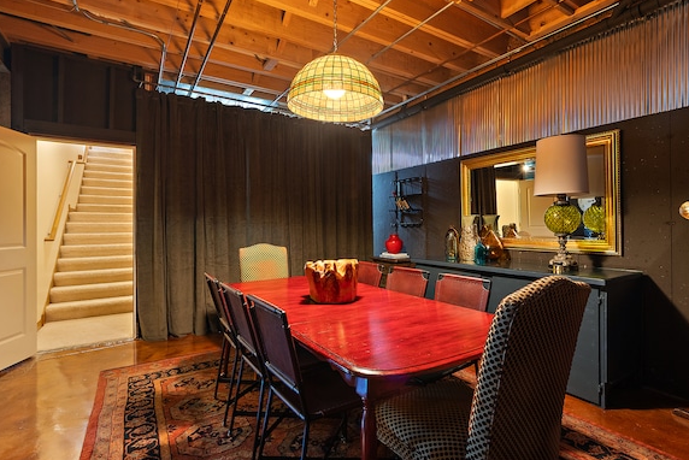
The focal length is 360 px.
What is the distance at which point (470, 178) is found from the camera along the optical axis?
12.3 feet

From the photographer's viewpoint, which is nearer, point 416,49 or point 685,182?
point 685,182

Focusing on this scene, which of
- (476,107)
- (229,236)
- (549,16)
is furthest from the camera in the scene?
(229,236)

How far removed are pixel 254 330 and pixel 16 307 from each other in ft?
9.16

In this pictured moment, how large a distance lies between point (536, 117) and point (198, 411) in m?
3.42

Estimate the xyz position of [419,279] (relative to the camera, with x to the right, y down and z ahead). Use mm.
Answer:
(527, 346, 2509)

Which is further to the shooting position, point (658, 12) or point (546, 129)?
point (546, 129)

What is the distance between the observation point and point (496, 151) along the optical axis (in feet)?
11.3

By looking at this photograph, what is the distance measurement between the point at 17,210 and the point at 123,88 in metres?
1.52

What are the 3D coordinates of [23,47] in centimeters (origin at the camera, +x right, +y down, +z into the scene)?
(-291, -166, 339)

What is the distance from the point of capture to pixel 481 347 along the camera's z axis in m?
1.36

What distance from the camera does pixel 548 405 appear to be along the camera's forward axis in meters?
1.14

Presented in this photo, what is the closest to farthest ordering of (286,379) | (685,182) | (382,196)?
(286,379) < (685,182) < (382,196)

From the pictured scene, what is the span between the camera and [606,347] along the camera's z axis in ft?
7.28

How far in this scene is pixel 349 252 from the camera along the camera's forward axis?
5142 millimetres

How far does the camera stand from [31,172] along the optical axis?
336 cm

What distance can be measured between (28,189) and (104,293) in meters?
2.11

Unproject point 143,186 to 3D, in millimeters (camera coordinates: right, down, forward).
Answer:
(-2072, -459, 3853)

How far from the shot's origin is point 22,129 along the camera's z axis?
342 centimetres

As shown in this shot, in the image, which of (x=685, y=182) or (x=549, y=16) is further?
(x=549, y=16)

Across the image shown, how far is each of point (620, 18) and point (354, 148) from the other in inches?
130

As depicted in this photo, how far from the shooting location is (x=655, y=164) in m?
2.34

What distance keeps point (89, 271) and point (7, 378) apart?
2598 mm
